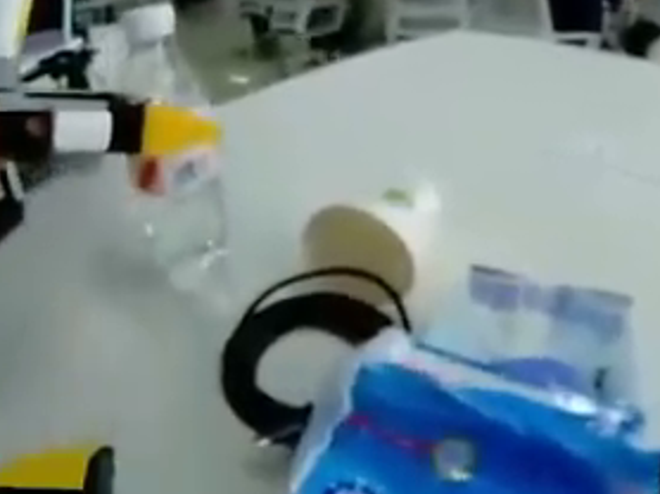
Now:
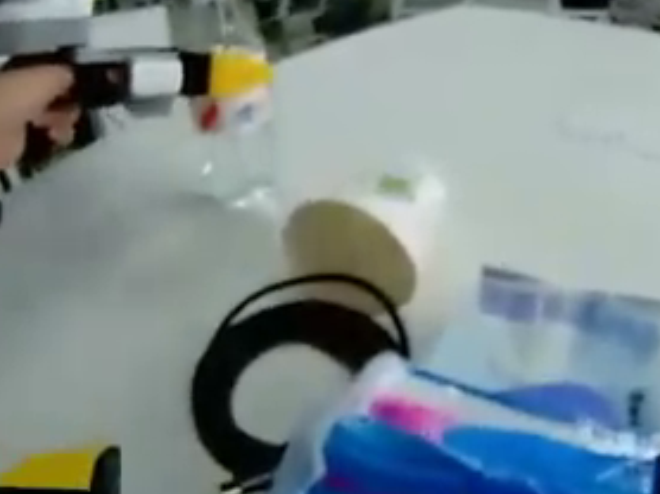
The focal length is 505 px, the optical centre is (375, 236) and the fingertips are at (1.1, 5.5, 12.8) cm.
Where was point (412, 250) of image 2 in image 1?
[412, 249]
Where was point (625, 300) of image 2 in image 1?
[591, 293]
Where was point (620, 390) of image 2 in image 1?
[588, 366]
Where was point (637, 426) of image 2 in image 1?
[602, 393]
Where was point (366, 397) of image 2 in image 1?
[379, 362]
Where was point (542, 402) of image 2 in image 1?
[524, 372]
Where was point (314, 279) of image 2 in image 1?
[328, 273]
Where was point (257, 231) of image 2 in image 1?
[277, 231]
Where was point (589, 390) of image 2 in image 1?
[563, 364]
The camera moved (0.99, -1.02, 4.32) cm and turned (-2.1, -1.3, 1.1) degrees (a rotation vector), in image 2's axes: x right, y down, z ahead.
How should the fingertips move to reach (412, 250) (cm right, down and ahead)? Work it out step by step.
In image 1: (412, 249)
Lens distortion: small
Corrected for the turn = (412, 249) rotated by (2.1, 1.3, -1.1) degrees = (424, 230)
Disparity in y = 230 − 250 = -20 px
Pixels from centre = 230 − 236 = -6 px
Depth = (focal length × move down − pixels from centre × move ahead) ÷ disparity = (505 × (-1.02) − (-6) × 4.32) ÷ (-20) = (-515.1 − (-25.92)) ÷ (-20) = -489.18 ÷ (-20) = 24.5 cm
Right of the camera = (x − centre x) × depth ÷ focal length = (412 − 375) × 24.5 ÷ 505 = 1.8 cm
Down from the camera = (y − centre y) × depth ÷ focal length = (250 − 236) × 24.5 ÷ 505 = 0.7 cm
From the fingertips = (right, down, depth) − fingertips = (1.8, 0.7, 24.5) − (1.1, 5.5, 12.8) = (0.7, -4.8, 11.7) cm
If I closed now, would that point be between the fingertips? no
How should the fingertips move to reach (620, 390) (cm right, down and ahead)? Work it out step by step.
In image 1: (588, 366)
Lens distortion: too large to triangulate
Estimated depth ≈ 19.3 cm
Right of the camera ≈ 10.6 cm
Down from the camera ≈ 6.7 cm
From the fingertips = (right, down, depth) − fingertips = (10.6, 6.7, 19.3) − (1.1, 5.5, 12.8) = (9.5, 1.2, 6.5) cm
If I closed now, would that point be between the fingertips? no
